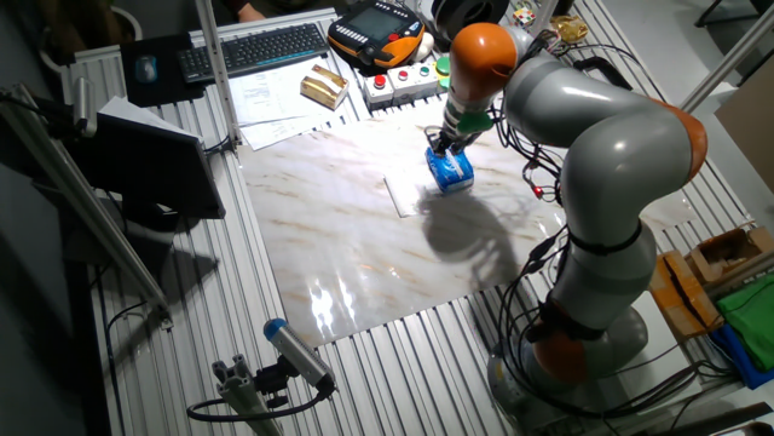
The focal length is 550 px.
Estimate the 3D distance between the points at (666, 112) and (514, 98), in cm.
23.9
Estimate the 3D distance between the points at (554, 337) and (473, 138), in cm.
58.0
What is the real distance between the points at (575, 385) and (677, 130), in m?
0.479
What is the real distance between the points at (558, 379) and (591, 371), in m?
0.060
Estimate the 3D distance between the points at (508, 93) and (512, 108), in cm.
2.6
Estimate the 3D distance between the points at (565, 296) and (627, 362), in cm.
17.8
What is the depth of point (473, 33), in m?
1.013
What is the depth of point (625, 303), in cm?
88.7
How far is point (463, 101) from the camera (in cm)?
113.6
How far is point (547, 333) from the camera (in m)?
0.959
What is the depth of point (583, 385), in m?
0.975
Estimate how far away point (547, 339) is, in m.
0.959
